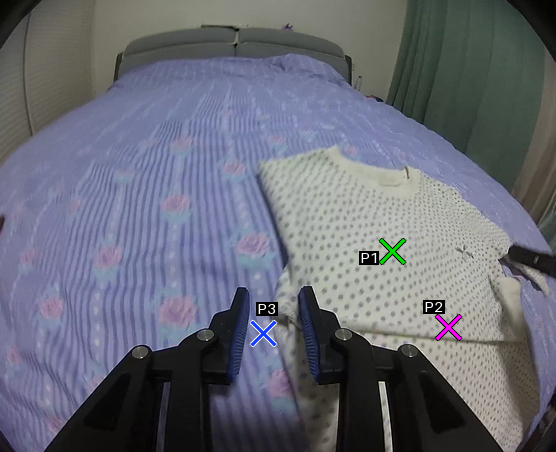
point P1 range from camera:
14.4 cm
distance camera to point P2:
10.4 cm
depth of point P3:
10.6 cm
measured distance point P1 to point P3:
10.4 cm
